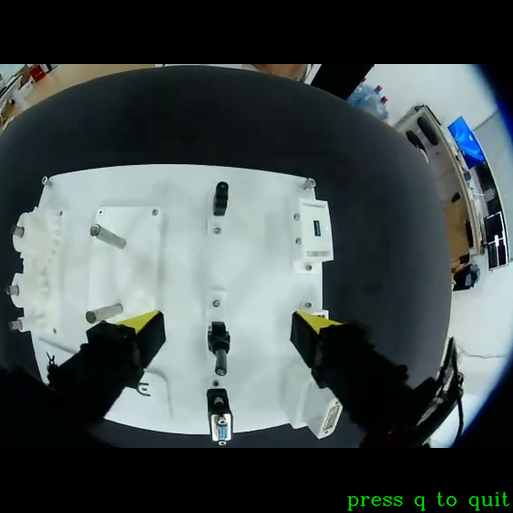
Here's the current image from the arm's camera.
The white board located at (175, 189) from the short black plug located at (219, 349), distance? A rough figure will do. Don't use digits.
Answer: twelve centimetres
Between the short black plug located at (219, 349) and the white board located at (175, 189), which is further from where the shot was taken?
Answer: the white board
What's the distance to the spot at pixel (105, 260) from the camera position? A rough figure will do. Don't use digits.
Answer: eleven centimetres
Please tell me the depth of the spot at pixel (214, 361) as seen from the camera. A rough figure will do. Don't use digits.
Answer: thirteen centimetres
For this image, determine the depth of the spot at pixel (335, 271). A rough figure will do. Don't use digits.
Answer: eighteen centimetres
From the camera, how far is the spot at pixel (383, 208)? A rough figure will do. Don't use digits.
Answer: twenty-one centimetres
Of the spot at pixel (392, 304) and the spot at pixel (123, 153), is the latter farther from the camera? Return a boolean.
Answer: false
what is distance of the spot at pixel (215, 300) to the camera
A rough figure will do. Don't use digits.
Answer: thirteen centimetres
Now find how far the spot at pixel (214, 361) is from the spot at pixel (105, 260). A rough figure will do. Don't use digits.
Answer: eleven centimetres
